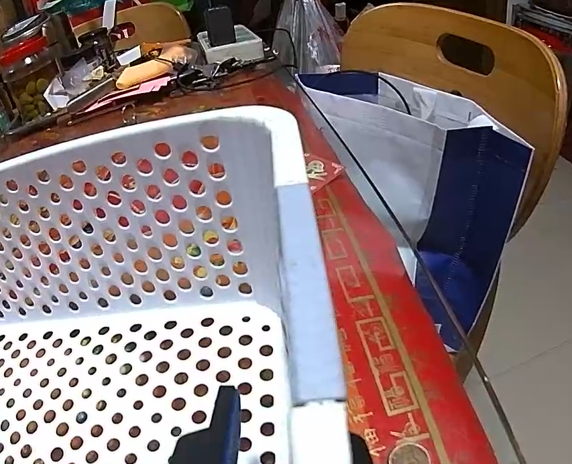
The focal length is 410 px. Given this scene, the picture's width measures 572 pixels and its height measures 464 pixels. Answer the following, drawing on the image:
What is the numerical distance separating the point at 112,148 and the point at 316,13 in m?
0.746

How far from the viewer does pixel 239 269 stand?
0.230 metres

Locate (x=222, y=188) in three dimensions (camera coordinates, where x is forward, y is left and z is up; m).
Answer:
(0.203, 0.031, 0.022)

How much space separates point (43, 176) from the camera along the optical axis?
197 mm

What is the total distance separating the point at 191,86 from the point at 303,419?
601 mm

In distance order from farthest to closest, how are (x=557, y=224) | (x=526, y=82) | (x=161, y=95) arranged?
(x=557, y=224)
(x=161, y=95)
(x=526, y=82)

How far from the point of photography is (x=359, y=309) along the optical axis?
0.825ft

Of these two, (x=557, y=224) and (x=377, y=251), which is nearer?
(x=377, y=251)

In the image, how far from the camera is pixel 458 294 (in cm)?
53.7

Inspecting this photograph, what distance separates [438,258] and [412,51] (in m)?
0.332

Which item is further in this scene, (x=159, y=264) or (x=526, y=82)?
(x=526, y=82)

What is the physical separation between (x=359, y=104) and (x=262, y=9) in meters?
0.599

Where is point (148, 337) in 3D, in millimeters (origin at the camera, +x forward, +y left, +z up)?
(233, 83, -62)

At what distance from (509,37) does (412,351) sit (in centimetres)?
45.0

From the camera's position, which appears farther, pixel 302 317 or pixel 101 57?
pixel 101 57

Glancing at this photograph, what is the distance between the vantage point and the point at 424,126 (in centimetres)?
45.7

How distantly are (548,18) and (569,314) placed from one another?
1.400m

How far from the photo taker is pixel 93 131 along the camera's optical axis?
1.767 feet

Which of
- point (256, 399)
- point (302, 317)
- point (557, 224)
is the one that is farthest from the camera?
point (557, 224)

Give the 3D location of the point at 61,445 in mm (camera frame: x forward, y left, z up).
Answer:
(179, 123, -113)

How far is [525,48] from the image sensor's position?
416 mm

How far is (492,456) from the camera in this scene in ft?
0.552

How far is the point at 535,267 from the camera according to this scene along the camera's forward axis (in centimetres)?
125.4
